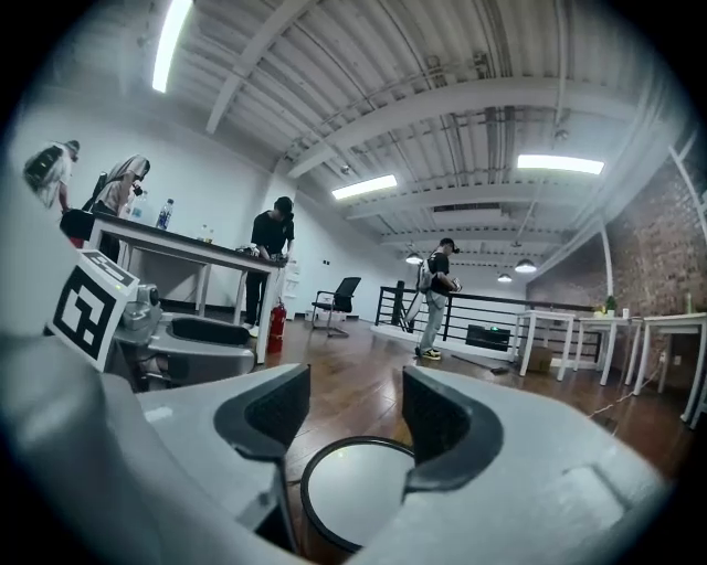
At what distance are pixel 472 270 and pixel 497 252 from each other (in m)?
1.10

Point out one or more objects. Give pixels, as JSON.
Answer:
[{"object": "basket", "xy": [348, 497]}]

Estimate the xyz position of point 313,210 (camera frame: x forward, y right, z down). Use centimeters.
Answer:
(334.7, -91.4, -157.3)

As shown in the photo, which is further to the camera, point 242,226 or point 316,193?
point 316,193

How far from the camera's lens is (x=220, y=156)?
177.8 centimetres

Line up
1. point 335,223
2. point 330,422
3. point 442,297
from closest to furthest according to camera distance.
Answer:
1. point 330,422
2. point 442,297
3. point 335,223

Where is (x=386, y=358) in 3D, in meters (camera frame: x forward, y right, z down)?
(1.745, 0.338, 0.835)

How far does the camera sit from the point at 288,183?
8.808 feet

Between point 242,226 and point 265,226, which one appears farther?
point 242,226

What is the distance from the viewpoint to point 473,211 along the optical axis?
8.881ft

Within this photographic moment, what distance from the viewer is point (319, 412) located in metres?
0.69

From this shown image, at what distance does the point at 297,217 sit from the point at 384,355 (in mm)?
2917

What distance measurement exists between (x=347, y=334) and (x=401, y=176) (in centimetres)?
299.5

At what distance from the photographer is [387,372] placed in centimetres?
135.0

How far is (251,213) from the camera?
2.39m

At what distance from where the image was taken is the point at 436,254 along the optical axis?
1.92 metres

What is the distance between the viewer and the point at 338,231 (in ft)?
13.23

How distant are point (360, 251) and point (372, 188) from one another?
8.062 ft
